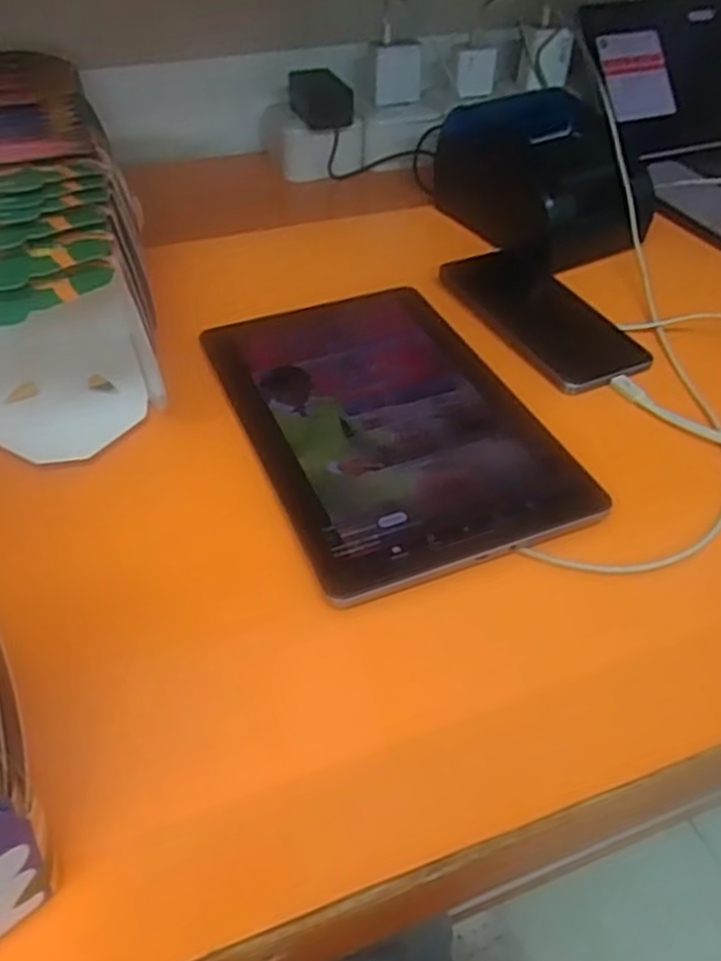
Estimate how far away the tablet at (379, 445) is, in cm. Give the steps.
Endpoints: (344, 299), (475, 562)
Physical span ≈ 18.1 cm
Apparent span = √((475 − 344)² + (562 − 299)²) = 294 px
Focal length ≈ 770 px
Depth = focal length × physical span / apparent span = 770 × 18.1 / 294 = 47.4 cm
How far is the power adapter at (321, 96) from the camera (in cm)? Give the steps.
Endpoints: (288, 100), (353, 100)
Physical span ≈ 6.1 cm
Apparent span = 353 − 288 = 65 px
Depth = focal length × physical span / apparent span = 770 × 6.1 / 65 = 72.3 cm
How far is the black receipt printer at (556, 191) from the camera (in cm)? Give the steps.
Endpoints: (431, 185), (652, 185)
Physical span ≈ 18.3 cm
Apparent span = 652 − 431 = 221 px
Depth = focal length × physical span / apparent span = 770 × 18.3 / 221 = 63.8 cm
